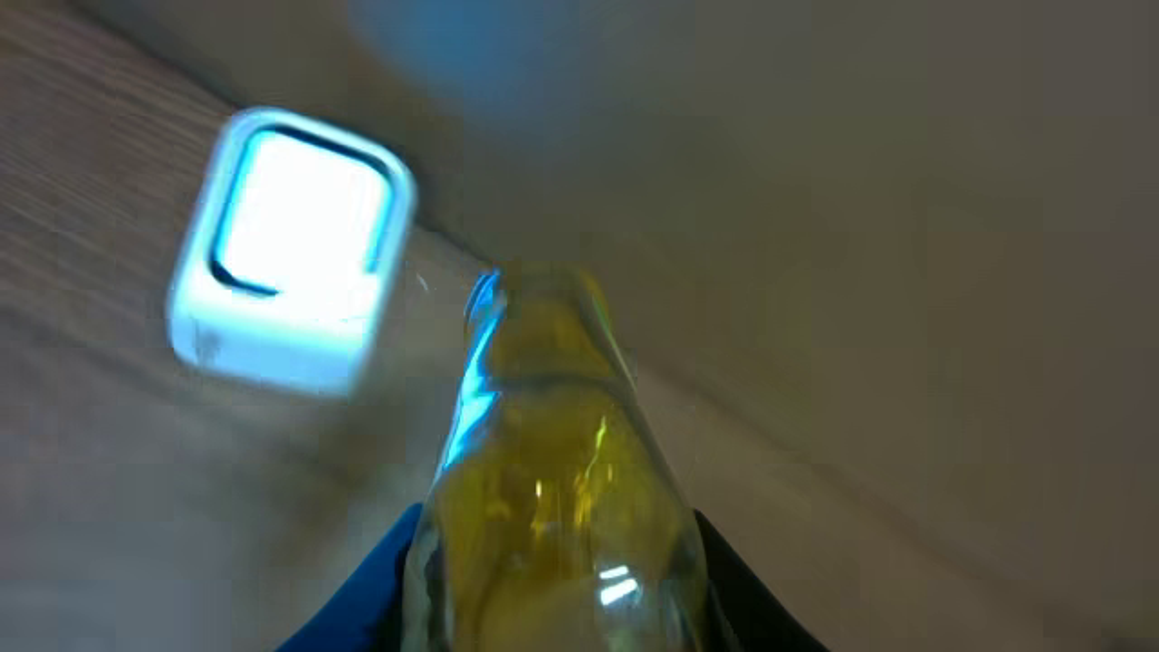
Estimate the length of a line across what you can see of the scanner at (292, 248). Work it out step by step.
Real size ≈ 14.0 cm
Edges: (249, 382), (333, 125)
Apparent size = √((333 - 249)² + (382 - 125)²) = 270 px
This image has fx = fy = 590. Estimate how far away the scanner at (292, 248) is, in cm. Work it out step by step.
Depth = focal length · real size / apparent size = 590 · 14.0 / 270 = 30.6 cm
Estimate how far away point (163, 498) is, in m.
0.28
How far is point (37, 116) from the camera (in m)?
0.31
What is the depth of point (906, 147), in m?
0.23
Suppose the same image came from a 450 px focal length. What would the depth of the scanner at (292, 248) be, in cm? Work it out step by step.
Depth = focal length · real size / apparent size = 450 · 14.0 / 270 = 23.3 cm
